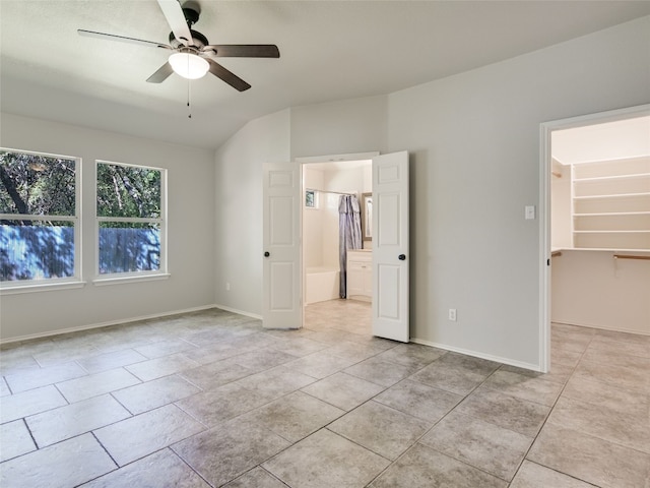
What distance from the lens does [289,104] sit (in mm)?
4383

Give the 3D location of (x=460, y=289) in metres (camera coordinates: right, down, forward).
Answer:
(1.38, 0.46, 3.57)

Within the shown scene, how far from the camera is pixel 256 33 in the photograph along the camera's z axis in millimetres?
2807

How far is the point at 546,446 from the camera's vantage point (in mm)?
1991

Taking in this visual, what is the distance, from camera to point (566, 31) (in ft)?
9.06

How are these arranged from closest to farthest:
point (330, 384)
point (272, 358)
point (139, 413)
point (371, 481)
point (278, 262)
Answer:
point (371, 481) → point (139, 413) → point (330, 384) → point (272, 358) → point (278, 262)

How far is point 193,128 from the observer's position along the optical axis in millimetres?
5043

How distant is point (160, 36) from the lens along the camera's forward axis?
9.24 feet

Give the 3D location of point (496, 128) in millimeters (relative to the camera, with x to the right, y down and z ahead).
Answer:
(1611, -1085, 3305)

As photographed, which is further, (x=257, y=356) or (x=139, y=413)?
(x=257, y=356)

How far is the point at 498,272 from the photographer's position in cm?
333

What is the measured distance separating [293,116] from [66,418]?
377 centimetres

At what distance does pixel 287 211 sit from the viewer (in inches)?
175

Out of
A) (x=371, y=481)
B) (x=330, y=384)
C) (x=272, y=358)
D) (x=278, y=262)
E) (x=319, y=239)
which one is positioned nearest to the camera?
(x=371, y=481)

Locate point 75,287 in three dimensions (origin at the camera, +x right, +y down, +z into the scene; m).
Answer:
(-3.13, 0.54, 4.41)

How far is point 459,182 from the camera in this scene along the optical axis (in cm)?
354

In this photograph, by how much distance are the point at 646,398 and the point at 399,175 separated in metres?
2.73

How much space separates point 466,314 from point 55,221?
4919 mm

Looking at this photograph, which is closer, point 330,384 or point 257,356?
point 330,384

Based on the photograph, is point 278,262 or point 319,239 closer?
point 278,262

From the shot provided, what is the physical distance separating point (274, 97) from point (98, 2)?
1978 mm

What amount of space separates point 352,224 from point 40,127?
193 inches

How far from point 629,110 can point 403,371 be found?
2.71 m
